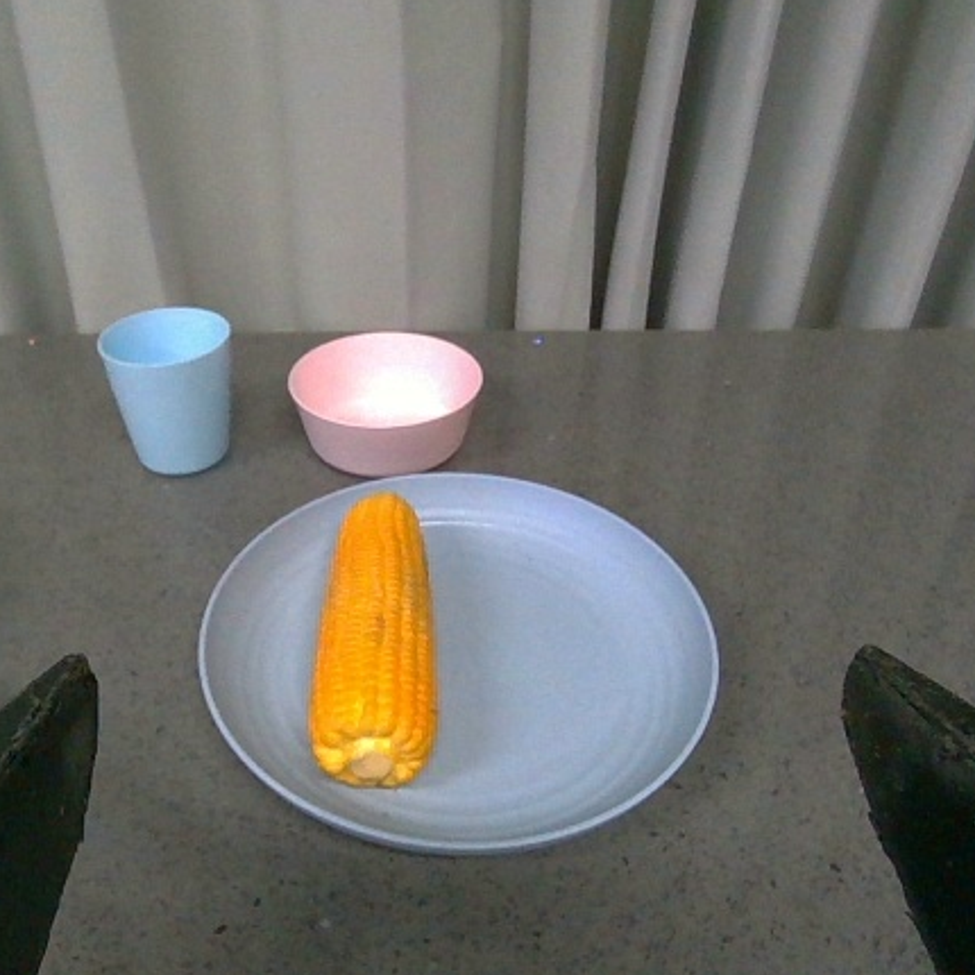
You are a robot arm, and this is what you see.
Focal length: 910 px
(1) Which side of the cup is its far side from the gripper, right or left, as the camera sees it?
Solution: left
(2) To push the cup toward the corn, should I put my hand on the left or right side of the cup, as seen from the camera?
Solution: left
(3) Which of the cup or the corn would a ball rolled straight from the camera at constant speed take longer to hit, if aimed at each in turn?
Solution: the cup
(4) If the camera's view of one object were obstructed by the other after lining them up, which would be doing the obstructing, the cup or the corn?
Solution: the corn
